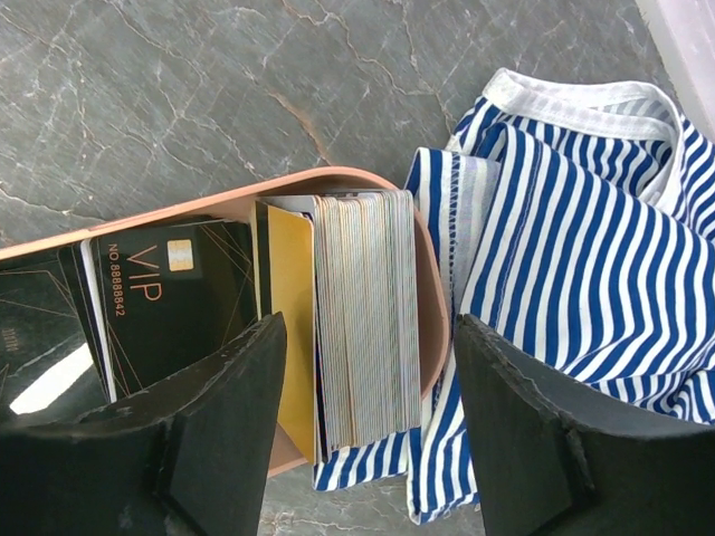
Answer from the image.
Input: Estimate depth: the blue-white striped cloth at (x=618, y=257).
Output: 8.5 inches
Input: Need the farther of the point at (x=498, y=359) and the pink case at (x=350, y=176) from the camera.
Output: the pink case at (x=350, y=176)
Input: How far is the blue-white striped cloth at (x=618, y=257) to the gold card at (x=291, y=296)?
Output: 6.0 inches
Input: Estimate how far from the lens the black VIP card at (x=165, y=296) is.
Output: 6.9 inches
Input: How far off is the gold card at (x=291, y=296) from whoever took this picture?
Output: 6.4 inches
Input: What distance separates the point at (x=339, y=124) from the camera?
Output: 8.1 inches
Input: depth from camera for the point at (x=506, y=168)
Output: 7.5 inches
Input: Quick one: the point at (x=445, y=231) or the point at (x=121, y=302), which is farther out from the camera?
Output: the point at (x=445, y=231)
